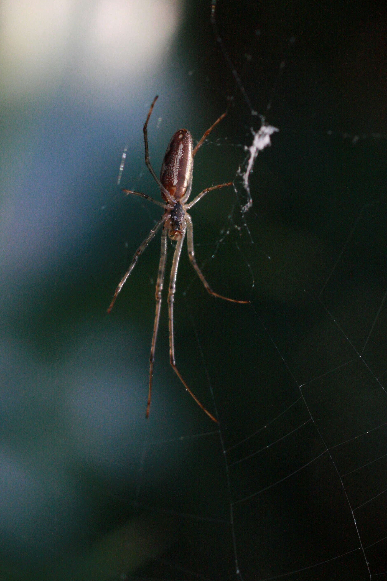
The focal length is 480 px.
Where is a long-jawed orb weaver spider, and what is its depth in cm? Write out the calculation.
Location: (174, 230)
Edge pixels: (147, 416), (156, 95)
Apparent span = √((156 - 147)² + (416 - 95)²) = 321 px
Physical span ≈ 3.4 cm
Depth = focal length × physical span / apparent span = 480 × 3.4 / 321 = 5.1 cm
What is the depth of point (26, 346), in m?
0.072
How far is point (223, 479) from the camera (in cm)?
6.5
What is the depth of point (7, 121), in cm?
7.0
